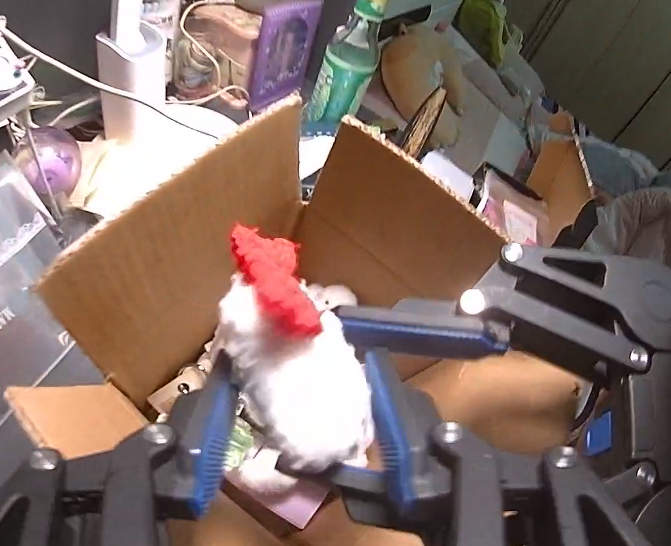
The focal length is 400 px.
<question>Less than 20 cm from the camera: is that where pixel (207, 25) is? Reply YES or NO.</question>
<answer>NO</answer>
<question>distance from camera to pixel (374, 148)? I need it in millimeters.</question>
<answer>About 181 mm.</answer>
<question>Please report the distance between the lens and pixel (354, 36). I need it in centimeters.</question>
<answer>The camera is 30 cm from pixel (354, 36).</answer>
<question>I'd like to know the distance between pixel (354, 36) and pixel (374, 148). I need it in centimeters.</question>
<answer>I'd say 19 cm.</answer>
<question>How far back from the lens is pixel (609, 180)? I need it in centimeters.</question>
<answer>About 93 cm.</answer>
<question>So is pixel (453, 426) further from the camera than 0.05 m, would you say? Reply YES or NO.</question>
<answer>YES</answer>
